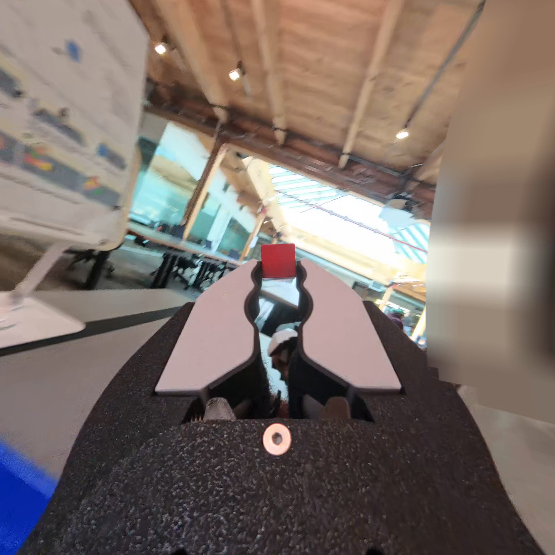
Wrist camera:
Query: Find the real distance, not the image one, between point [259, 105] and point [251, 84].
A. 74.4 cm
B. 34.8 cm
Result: B. 34.8 cm
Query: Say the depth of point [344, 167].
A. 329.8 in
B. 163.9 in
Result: B. 163.9 in
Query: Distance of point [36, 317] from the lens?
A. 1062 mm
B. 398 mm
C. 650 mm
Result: B. 398 mm
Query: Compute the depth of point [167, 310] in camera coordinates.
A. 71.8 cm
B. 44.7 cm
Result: A. 71.8 cm
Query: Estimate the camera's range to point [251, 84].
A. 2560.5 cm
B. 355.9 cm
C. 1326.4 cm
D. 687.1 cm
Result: B. 355.9 cm
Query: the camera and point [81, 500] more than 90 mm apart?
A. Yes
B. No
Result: B. No
